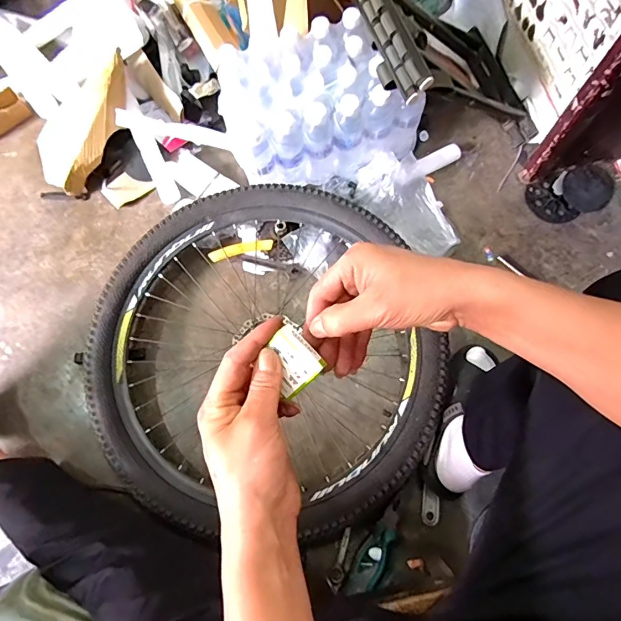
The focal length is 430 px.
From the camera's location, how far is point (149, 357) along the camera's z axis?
33.69 inches

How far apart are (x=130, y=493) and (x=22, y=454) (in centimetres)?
25.6

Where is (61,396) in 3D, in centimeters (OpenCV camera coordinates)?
(-49.3, 16.9, 85.6)

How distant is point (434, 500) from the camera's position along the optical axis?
2.534 ft

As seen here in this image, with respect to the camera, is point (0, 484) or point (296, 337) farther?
point (0, 484)

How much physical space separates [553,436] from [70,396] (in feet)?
2.744

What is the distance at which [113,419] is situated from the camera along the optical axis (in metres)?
0.759

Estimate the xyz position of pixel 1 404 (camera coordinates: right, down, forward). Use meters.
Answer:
(-0.608, 0.185, 0.852)

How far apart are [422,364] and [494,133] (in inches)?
23.31

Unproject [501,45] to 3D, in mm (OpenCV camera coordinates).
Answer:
(433, -601, 981)

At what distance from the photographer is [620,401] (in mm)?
313

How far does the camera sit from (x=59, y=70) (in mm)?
970

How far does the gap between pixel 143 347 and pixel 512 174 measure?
0.868 m

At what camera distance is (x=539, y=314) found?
30.7cm

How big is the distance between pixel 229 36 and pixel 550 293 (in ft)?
3.066

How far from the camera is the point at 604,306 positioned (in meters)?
0.307

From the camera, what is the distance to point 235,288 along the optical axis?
2.854ft

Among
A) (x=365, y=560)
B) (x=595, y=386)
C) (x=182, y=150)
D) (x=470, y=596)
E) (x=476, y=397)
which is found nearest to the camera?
(x=595, y=386)

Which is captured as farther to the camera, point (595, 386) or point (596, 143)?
point (596, 143)

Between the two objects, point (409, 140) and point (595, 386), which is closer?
point (595, 386)

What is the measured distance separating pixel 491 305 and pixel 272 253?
0.639 meters

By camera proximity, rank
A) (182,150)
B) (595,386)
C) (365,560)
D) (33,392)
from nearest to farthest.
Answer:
(595,386)
(365,560)
(33,392)
(182,150)

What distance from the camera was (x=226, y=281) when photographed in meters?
0.884
